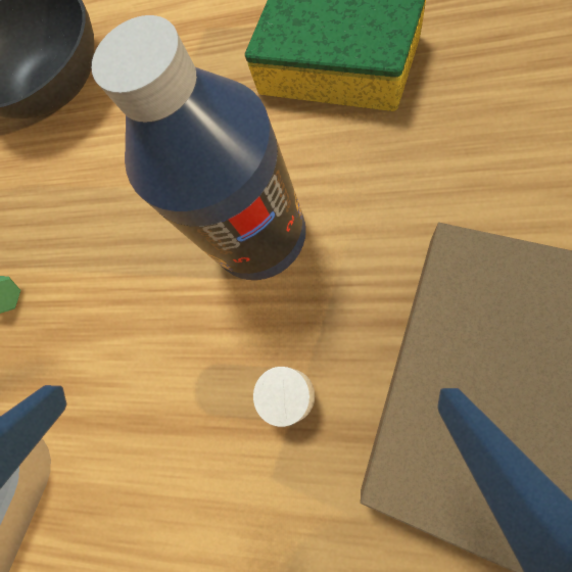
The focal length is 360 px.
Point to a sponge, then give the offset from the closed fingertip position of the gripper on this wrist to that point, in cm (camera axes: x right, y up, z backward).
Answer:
[336, 50], offset (4.1, 17.9, -13.5)

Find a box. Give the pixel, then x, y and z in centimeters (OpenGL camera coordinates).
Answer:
(499, 360), at (10.2, -3.5, -17.2)

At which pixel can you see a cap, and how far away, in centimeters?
(283,396), 19.1 centimeters

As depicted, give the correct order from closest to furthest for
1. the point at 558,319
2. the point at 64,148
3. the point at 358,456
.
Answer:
the point at 558,319, the point at 358,456, the point at 64,148

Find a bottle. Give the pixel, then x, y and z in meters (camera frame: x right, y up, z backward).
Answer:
[201, 150], at (-0.031, 0.049, -0.132)

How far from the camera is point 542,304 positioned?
0.572ft

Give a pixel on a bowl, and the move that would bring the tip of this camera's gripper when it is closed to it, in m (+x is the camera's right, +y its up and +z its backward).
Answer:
(40, 54), offset (-0.219, 0.244, -0.242)

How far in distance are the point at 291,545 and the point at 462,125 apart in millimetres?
272

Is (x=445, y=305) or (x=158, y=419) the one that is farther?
(x=158, y=419)

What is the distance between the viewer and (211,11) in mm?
314

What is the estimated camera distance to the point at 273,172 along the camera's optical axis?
0.158 m

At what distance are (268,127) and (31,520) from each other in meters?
0.270

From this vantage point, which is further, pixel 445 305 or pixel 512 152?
pixel 512 152

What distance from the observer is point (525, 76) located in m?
0.237

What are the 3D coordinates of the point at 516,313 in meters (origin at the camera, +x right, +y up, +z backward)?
(0.112, -0.013, -0.176)

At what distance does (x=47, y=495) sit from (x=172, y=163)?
22.7 centimetres

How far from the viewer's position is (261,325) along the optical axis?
22.8cm

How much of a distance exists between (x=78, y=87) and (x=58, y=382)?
234 millimetres

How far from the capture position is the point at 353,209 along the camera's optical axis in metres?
0.237

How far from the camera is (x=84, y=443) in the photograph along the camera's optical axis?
0.759 ft

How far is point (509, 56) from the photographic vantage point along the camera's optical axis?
0.799 ft

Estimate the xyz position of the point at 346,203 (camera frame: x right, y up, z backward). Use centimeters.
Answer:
(4.0, 5.4, -23.9)
